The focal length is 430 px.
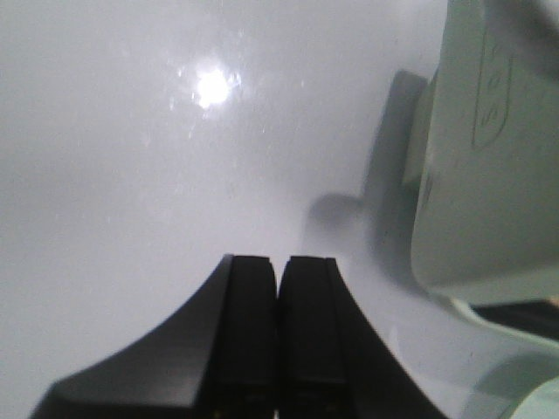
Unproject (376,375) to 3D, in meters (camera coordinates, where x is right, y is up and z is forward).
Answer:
(0.016, -0.031, 0.073)

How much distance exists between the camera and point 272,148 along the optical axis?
0.34m

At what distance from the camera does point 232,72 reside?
35.3 cm

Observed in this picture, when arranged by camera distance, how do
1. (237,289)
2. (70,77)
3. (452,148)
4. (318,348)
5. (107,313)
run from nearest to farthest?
(318,348) → (237,289) → (452,148) → (107,313) → (70,77)

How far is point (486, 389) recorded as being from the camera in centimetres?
33.4

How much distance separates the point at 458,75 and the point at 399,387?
22.0cm

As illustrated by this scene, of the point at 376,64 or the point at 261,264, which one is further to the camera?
the point at 376,64

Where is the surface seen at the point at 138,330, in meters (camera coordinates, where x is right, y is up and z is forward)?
(-0.093, -0.092, 0.283)

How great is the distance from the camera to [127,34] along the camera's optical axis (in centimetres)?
33.6

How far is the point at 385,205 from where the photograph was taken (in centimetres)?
35.7

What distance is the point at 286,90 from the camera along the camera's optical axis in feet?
1.19

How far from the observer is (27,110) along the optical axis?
0.30 metres

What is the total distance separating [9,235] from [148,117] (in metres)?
0.12

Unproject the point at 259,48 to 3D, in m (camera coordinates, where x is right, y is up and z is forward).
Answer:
(-0.017, 0.120, 0.365)

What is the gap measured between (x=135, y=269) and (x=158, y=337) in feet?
0.75

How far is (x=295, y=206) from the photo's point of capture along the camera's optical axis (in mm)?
336

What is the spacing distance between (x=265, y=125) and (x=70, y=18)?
16.8 cm

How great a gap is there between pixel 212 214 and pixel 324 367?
249 mm

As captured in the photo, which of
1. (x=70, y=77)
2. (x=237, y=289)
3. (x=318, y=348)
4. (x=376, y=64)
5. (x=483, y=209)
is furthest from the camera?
(x=376, y=64)

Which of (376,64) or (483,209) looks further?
(376,64)

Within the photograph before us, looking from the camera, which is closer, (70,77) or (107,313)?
(107,313)

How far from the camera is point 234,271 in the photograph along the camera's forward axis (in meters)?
0.11

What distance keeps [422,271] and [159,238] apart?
177mm
